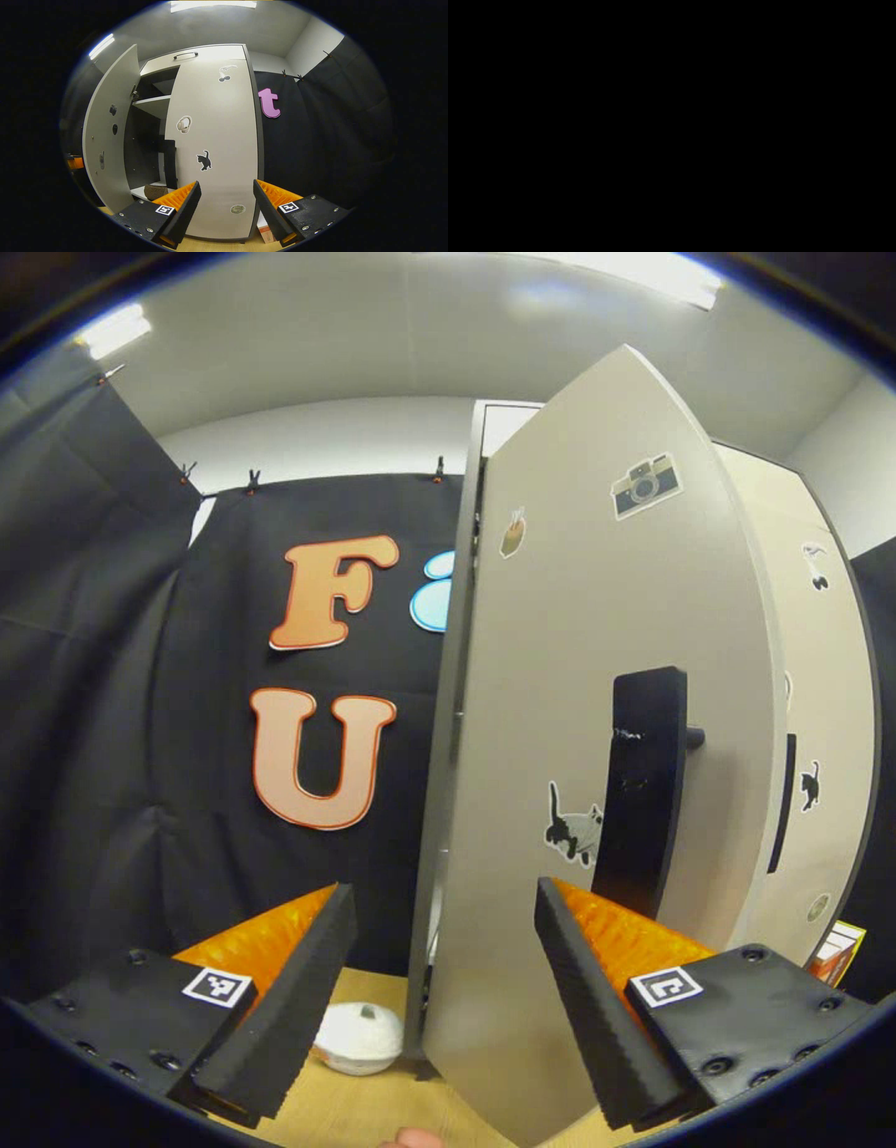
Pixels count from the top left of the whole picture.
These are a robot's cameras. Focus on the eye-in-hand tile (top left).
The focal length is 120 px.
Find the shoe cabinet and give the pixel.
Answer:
(196, 56)

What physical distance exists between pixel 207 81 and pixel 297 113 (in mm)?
793

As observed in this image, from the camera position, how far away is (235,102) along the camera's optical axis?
1.029ft

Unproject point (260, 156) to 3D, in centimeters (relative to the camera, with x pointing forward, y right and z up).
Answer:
(27.6, 9.4, -8.1)

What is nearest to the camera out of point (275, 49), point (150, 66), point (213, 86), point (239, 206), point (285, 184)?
point (239, 206)

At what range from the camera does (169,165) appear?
24.9 centimetres

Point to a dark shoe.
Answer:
[156, 192]

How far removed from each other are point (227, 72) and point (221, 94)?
108mm

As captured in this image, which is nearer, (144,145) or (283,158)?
(144,145)

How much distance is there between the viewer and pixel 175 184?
237mm

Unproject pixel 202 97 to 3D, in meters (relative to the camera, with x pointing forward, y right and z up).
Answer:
(0.324, -0.068, 0.109)

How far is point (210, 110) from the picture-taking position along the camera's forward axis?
31.2 centimetres

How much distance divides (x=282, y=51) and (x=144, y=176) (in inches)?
110.61

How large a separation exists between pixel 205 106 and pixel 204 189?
0.269 metres

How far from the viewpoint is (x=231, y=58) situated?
0.371 metres

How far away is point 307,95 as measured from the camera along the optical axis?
2.509ft

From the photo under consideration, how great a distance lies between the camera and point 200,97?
0.324 m

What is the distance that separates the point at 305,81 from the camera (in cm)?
78.1

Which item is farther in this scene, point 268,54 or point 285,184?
point 268,54
